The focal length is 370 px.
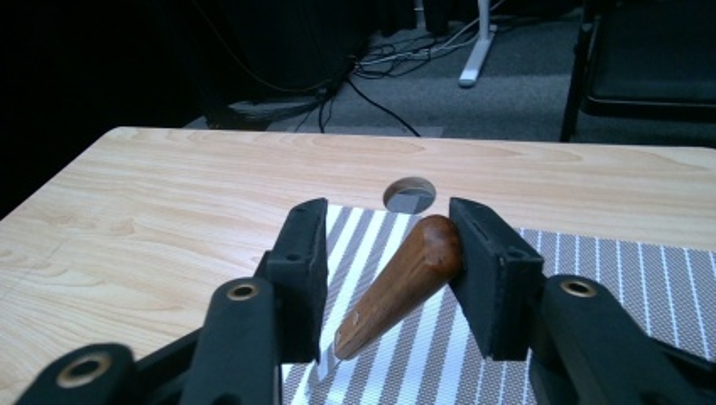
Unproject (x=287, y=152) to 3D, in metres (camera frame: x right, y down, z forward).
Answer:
(-0.083, -0.059, 0.441)

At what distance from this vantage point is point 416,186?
0.363 metres

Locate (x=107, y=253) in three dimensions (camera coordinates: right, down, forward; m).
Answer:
(-0.274, 0.057, 0.399)

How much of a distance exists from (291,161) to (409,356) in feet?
0.857

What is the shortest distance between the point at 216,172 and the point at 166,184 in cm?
7.1

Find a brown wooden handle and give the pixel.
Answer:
(397, 287)

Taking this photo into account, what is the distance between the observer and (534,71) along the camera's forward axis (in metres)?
1.513

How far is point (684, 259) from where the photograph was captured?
24.4 cm

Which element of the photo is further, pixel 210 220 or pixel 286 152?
pixel 286 152

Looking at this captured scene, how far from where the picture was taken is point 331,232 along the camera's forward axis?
33.8cm

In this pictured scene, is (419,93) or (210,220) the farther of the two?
(419,93)

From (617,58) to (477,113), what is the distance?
2.173 feet

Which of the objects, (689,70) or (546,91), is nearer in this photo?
(689,70)

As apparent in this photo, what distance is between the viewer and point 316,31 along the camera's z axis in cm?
151.2

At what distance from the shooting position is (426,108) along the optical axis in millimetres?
1522

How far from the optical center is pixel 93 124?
4.243ft

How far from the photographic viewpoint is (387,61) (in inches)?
73.30

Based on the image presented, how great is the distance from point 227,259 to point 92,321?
13.6cm
